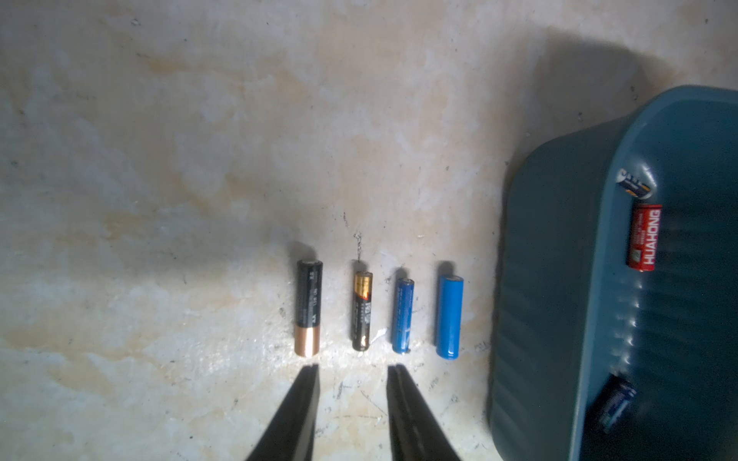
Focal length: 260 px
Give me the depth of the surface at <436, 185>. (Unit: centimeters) about 15.9 centimeters
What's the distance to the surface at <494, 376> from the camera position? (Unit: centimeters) about 18.0 centimeters
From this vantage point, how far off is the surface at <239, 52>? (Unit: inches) about 4.9 inches
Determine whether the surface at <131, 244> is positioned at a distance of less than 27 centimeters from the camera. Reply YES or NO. YES
